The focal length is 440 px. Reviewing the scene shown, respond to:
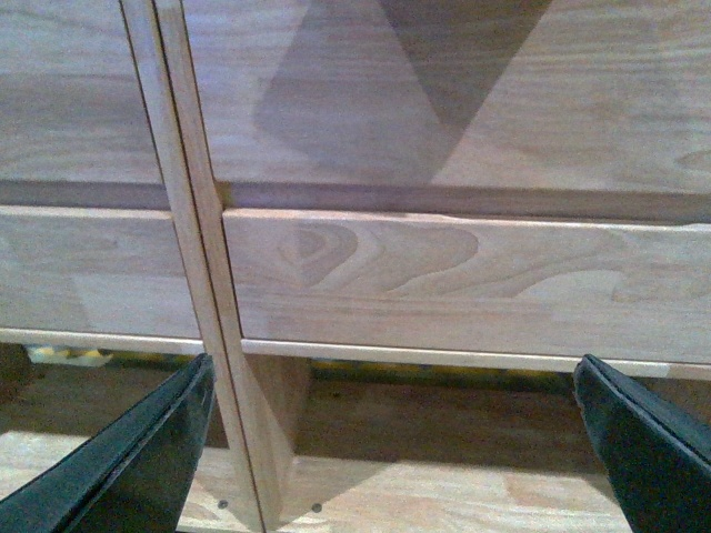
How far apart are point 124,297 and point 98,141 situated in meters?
0.157

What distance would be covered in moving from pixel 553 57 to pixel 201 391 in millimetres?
299

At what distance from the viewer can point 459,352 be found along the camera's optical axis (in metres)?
0.429

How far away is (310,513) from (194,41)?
0.642m

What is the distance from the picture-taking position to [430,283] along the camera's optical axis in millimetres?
392

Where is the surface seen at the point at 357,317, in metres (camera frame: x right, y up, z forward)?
(0.001, -0.043, 0.419)

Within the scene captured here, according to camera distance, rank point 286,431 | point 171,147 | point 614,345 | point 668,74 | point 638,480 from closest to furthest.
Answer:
point 638,480 → point 668,74 → point 171,147 → point 614,345 → point 286,431

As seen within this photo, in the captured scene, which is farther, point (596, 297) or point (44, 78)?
point (596, 297)

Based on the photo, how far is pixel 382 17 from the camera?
282mm

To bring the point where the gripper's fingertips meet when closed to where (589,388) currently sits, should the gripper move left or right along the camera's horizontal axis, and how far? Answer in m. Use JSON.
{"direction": "right", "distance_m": 0.043}

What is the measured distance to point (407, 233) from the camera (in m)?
0.368

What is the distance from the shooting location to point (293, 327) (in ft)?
1.424

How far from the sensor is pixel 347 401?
84.9cm

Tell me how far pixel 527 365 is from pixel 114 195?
1.344ft

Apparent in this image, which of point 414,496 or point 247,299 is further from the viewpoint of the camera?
point 414,496

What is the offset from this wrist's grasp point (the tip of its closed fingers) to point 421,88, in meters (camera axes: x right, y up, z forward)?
(0.037, 0.148, 0.201)

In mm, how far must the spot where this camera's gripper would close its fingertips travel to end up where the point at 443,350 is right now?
344

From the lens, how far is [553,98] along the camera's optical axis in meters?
0.298

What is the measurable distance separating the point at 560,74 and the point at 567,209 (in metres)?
0.102

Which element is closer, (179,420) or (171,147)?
(179,420)

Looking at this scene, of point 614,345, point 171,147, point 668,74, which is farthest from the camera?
point 614,345

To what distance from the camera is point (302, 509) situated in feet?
2.214

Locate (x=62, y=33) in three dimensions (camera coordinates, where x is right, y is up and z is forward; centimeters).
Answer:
(-20.7, 16.8, 30.9)

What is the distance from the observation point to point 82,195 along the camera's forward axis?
38.1 centimetres

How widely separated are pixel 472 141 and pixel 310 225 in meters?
0.145

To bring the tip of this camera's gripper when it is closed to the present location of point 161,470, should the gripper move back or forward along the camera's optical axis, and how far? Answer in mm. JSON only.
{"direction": "back", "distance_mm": 22}

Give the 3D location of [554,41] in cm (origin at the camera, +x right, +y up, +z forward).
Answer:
(12.7, 14.7, 28.0)
